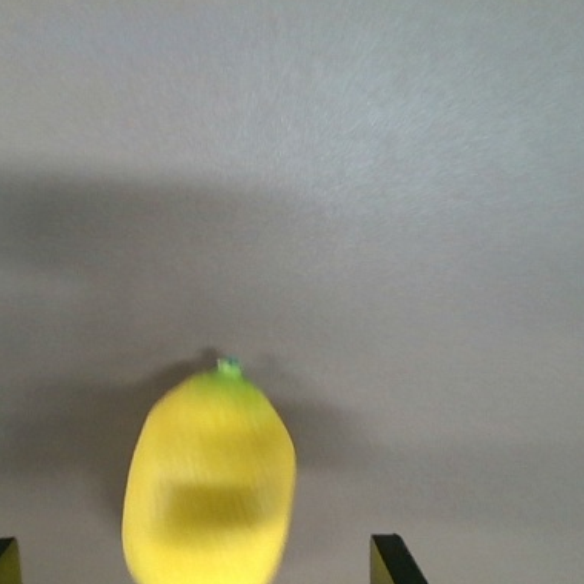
From the current fingertip position, the lemon at [209, 494] is reached by moving 0.3 cm to the right, 0.5 cm up and 2.2 cm forward.
